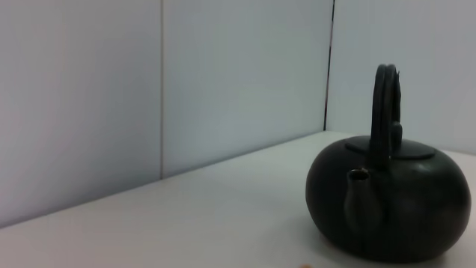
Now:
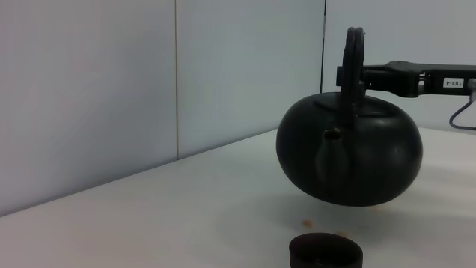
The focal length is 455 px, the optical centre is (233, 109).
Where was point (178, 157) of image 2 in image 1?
[162, 174]
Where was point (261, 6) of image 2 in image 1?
[262, 8]
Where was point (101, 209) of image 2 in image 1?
[60, 240]
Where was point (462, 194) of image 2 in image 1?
out of view
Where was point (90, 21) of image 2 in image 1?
[58, 15]
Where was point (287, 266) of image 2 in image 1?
out of view
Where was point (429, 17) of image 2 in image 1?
[447, 26]
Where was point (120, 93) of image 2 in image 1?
[94, 100]
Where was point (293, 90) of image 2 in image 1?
[295, 102]
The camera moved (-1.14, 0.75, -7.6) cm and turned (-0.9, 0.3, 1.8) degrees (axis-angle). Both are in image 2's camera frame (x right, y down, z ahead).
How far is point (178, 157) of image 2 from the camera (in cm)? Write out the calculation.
In image 1: (162, 174)
Lens distortion: small
With the camera's turn undone = (162, 174) rotated by (0.9, -0.3, -1.8) degrees = (162, 169)
Shift in x = 162 - 178 = -16 px
Pixels from centre = 162 - 233 = -71 px
Depth = (focal length * move right - pixels from centre * move ahead) / shift = (455 * (-1.14) - (-71) * (-7.6)) / (-16) = (-518.7 - 539.6) / (-16) = -1058.3 / (-16) = 66.1 cm
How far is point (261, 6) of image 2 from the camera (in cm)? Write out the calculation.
In image 1: (262, 8)
Lens distortion: small
With the camera's turn undone = (262, 8) rotated by (0.9, -0.3, -1.8) degrees = (256, 0)
Shift in y = 0 - 6 = -6 px, too small to triangulate
Depth ~ 75.0 cm
